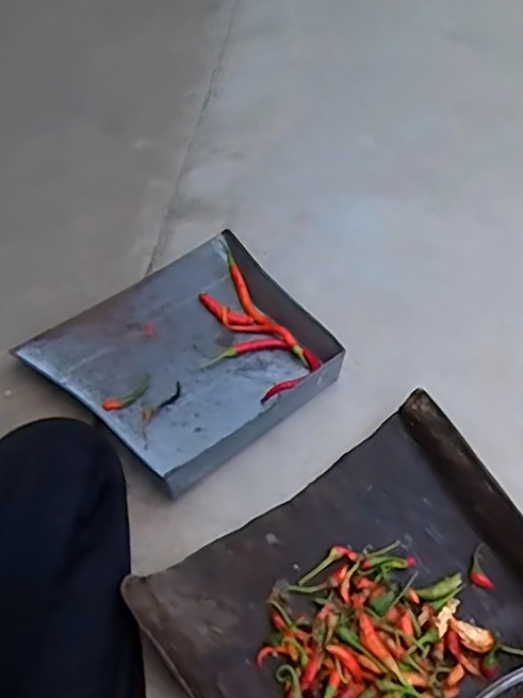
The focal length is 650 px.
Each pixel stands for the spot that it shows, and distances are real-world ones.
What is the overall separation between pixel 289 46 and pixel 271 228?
396 mm

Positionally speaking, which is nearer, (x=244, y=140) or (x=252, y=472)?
(x=252, y=472)

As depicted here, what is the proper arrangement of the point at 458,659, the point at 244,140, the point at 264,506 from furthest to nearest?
1. the point at 244,140
2. the point at 264,506
3. the point at 458,659

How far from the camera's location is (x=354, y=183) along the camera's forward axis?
0.936m

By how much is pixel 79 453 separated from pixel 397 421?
12.59 inches

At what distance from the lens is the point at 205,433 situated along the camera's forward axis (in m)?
0.705

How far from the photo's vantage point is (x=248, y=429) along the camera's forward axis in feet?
2.187

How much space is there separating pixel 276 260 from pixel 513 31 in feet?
2.292

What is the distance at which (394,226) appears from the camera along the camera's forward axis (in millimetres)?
882

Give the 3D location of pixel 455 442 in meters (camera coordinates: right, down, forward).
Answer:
(0.189, 0.091, 0.625)

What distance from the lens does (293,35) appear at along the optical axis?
43.00 inches

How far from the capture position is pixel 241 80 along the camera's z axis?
40.43 inches

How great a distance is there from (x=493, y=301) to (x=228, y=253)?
0.336m

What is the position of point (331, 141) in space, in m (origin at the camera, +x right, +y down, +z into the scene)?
(0.108, -0.319, 0.984)

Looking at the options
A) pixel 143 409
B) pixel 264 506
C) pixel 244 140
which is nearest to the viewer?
pixel 264 506

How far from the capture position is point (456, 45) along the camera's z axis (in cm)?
113.5

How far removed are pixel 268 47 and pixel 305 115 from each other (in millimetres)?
165

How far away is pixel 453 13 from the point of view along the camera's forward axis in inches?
45.36

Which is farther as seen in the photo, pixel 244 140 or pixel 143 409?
pixel 244 140

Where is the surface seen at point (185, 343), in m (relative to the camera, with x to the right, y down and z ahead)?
(-0.089, -0.006, 0.762)

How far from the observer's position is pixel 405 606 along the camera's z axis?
57.3 centimetres

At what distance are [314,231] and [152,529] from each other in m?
0.446

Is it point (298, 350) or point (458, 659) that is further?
point (298, 350)
